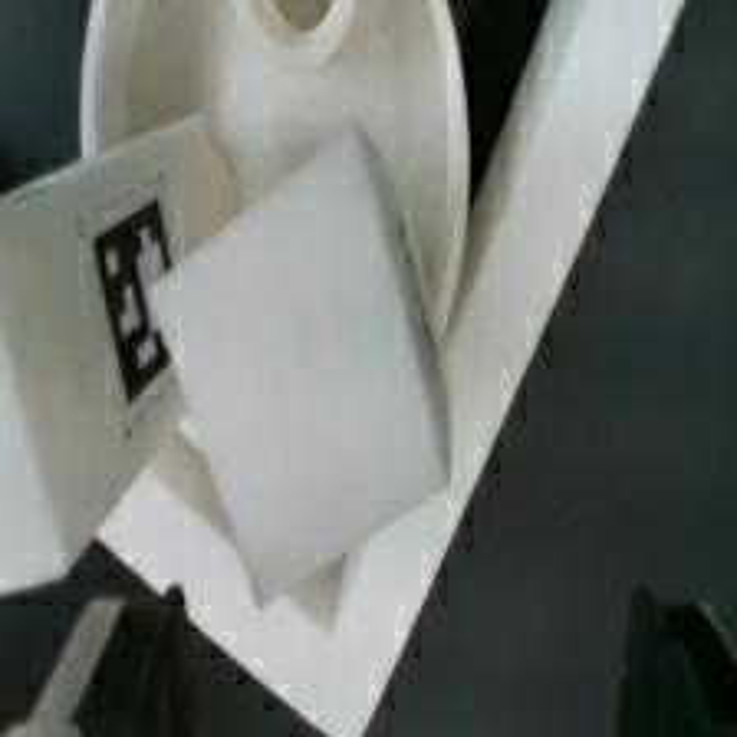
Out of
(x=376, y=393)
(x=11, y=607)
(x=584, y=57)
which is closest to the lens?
(x=376, y=393)

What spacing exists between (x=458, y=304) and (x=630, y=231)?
65 millimetres

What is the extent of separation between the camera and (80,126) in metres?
0.163

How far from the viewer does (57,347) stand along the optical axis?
0.093 metres

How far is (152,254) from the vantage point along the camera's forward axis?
0.384 ft

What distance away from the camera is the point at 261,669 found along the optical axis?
6.48 inches

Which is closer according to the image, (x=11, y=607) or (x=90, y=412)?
(x=90, y=412)

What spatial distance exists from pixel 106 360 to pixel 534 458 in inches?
5.42

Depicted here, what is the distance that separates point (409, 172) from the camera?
15.6 cm

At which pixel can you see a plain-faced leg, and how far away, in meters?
(304,396), 0.080 meters

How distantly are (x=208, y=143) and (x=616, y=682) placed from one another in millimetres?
183

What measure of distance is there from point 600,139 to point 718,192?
6.2 cm

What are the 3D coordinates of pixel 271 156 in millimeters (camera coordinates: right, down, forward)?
(-31, -36, 159)

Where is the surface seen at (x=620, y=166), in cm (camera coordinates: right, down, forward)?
(7.8, -3.5, 16.5)

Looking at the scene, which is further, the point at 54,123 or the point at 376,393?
the point at 54,123

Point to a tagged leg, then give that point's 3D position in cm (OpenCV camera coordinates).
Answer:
[120,284], at (-5.2, -0.9, 10.7)

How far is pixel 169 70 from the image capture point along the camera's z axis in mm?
154

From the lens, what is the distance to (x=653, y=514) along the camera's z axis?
0.616 ft

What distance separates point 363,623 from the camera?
162 millimetres

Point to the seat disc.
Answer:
(347, 116)
